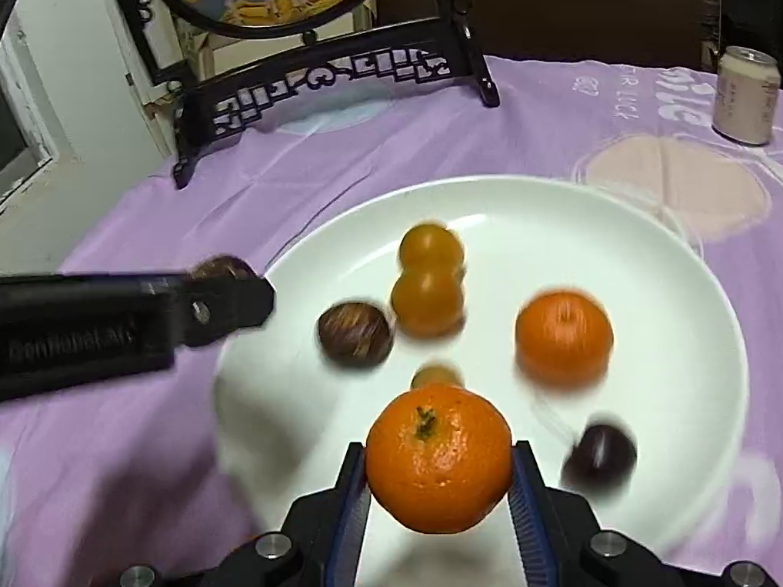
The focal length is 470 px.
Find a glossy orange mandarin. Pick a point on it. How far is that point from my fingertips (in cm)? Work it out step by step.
Where the fingertips would meet: at (447, 466), depth ≈ 12.9 cm
Glossy orange mandarin: at (440, 459), depth ≈ 10.5 cm
Forward = object depth - fingertip depth = 10.5 - 12.9 = -2.4 cm
Right of the fingertips ≈ -0.2 cm
Down from the fingertips ≈ -0.8 cm
Total distance = sqrt(forward^2 + right^2 + down^2) = sqrt((-2.4)^2 + (-0.2)^2 + (-0.8)^2) = 2.5 cm
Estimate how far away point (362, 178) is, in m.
0.38
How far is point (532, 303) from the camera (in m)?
0.21
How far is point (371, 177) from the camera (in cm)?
38.5
